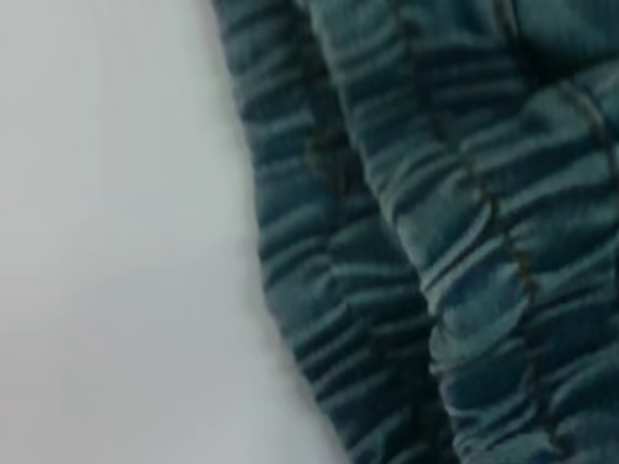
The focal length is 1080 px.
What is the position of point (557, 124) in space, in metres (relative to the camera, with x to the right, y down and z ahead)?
(0.045, -0.020, 0.194)

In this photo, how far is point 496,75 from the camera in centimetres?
20.3

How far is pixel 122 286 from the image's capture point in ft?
0.692

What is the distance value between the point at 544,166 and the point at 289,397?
0.063 meters

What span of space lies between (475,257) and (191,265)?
0.055m

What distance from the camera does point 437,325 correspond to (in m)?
0.192

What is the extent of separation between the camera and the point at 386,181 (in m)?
0.197

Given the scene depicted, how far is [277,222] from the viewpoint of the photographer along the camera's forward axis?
208mm

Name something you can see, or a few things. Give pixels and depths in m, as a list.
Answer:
- gathered waistband (441, 234): 0.190 m

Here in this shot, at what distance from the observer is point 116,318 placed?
210 millimetres

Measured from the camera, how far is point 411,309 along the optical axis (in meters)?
0.200

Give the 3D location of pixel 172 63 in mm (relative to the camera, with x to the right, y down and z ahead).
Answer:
(-28, -34, 220)

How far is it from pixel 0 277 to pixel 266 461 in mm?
63

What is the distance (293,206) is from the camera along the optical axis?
0.208 metres
